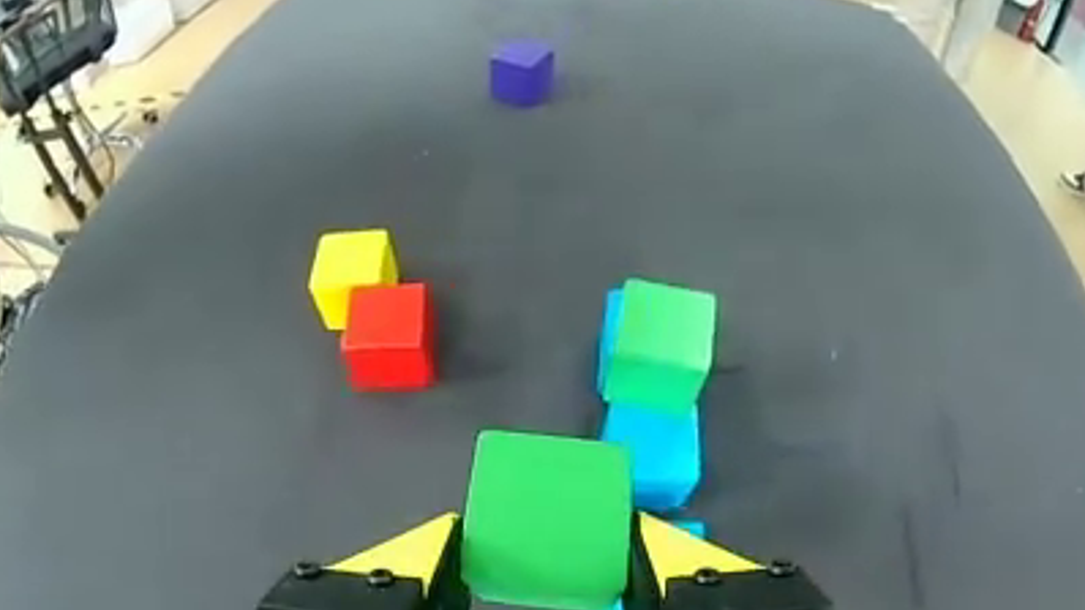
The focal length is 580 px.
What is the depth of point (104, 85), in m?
1.891
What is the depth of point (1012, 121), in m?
1.855
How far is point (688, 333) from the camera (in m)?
0.171
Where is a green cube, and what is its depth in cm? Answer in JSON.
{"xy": [546, 510], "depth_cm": 9.3}
